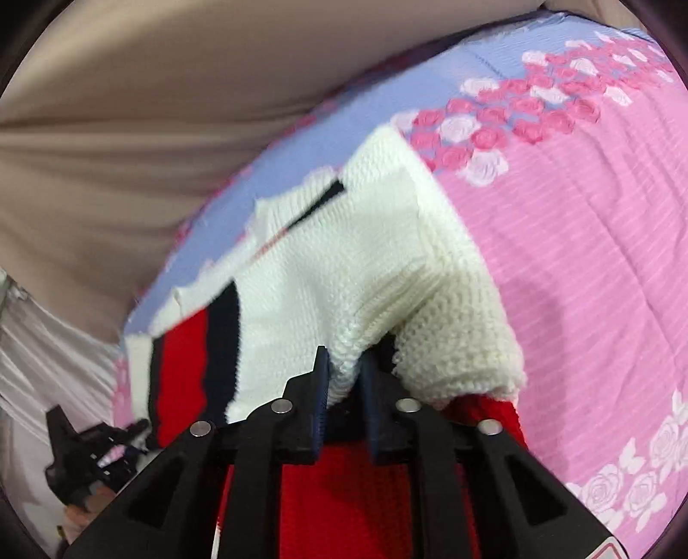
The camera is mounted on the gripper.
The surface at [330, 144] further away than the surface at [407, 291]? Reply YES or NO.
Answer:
YES
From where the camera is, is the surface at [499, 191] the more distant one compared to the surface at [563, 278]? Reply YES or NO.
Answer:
YES
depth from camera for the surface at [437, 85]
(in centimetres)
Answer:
Close to 21.4 centimeters.
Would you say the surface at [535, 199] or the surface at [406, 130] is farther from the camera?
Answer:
The surface at [406, 130] is the farther one.
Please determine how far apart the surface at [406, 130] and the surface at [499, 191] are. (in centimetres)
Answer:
About 11.9 centimeters.
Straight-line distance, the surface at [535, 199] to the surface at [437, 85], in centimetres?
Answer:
They're about 19.2 centimeters apart.
